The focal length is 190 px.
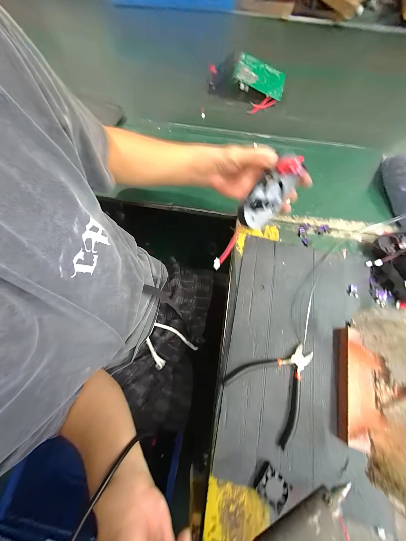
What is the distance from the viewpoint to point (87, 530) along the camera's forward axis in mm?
546

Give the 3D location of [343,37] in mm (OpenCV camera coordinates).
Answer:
(632, -1044, 833)

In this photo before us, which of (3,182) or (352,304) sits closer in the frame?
(3,182)

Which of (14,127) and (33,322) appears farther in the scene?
(33,322)

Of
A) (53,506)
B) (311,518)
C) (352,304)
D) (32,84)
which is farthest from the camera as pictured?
(53,506)

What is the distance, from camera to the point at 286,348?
32.8cm

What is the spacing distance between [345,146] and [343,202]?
0.599 ft

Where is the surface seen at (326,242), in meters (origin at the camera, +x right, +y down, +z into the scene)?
(0.270, -0.062, 0.405)

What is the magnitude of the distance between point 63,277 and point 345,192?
630mm

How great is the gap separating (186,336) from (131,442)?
21.9cm

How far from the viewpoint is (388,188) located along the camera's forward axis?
1.448 ft

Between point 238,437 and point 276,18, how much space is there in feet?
4.974

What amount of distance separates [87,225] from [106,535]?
12.20 inches

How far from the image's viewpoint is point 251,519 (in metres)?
0.257

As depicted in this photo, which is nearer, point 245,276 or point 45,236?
point 45,236

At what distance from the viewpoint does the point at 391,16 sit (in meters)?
0.834

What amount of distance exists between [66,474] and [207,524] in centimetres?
84.6

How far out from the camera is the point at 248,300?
36.4cm

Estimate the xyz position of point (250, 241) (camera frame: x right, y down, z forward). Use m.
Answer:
(0.103, -0.063, 0.400)

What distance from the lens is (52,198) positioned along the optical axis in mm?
175

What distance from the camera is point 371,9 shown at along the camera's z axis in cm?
85.2

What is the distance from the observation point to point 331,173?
48.3 cm

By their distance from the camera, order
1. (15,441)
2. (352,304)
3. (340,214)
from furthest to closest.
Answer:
(340,214)
(352,304)
(15,441)
